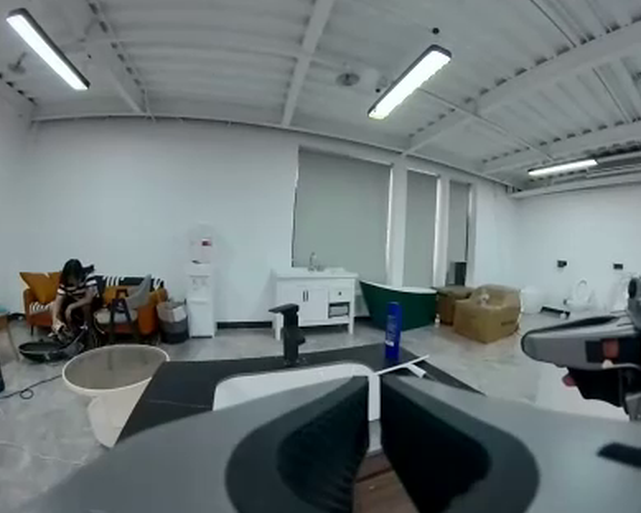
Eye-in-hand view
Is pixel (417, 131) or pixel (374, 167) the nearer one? pixel (417, 131)
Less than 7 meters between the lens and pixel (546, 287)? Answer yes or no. Yes
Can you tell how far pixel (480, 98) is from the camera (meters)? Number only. 2.01
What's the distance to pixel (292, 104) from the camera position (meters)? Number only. 2.53
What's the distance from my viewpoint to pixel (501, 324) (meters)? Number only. 2.50
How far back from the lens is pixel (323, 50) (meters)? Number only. 1.82
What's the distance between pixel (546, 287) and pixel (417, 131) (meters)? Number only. 3.97
